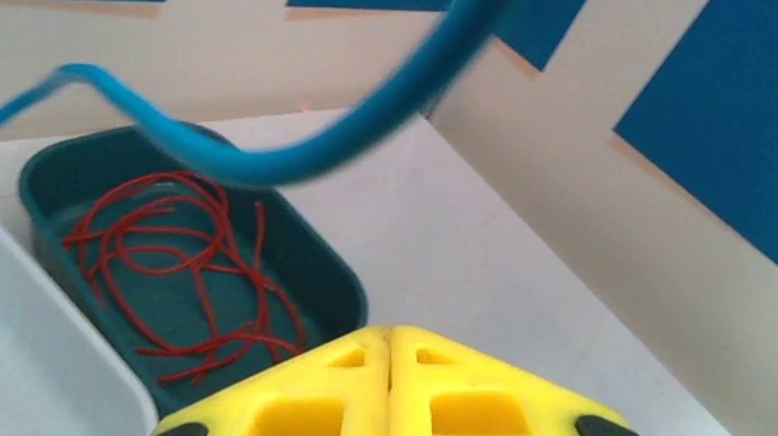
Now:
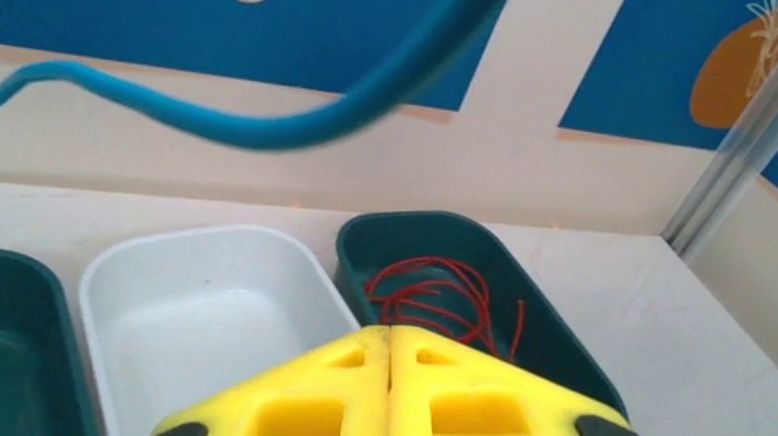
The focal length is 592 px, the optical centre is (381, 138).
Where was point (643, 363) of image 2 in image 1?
[393, 231]
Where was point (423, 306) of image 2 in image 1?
[154, 229]
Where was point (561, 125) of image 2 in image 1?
[289, 4]
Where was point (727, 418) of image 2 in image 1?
[467, 263]
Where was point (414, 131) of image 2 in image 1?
[114, 31]
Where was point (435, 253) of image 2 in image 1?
[162, 168]
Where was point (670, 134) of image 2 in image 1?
[404, 0]
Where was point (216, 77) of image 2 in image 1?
out of view
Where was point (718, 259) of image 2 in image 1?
[460, 115]
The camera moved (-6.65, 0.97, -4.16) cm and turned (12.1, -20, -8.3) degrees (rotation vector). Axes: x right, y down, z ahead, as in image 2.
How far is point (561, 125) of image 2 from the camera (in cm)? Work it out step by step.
Same point in image 1: (289, 4)
Lens distortion: small
With the camera's turn undone = (289, 4) rotated by (-12.1, 20, 8.3) degrees = (509, 135)
Shift in x = 509 - 561 = -52 px
Pixels from centre = 509 - 381 = 128 px
Depth = (focal length * move right - pixels from centre * move ahead) / shift = (592 * (-6.65) - 128 * (-4.16)) / (-52) = (-3936.8 - (-532.48)) / (-52) = -3404.32 / (-52) = 65.5 cm
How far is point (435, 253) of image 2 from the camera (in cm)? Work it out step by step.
Same point in image 1: (162, 168)
Lens distortion: small
With the camera's turn undone = (162, 168) rotated by (-12.1, 20, 8.3) degrees = (364, 275)
Shift in x = 364 - 435 = -71 px
Pixels from centre = 364 - 381 = -17 px
Depth = (focal length * move right - pixels from centre * move ahead) / shift = (592 * (-6.65) - (-17) * (-4.16)) / (-71) = (-3936.8 - 70.72) / (-71) = -4007.52 / (-71) = 56.4 cm
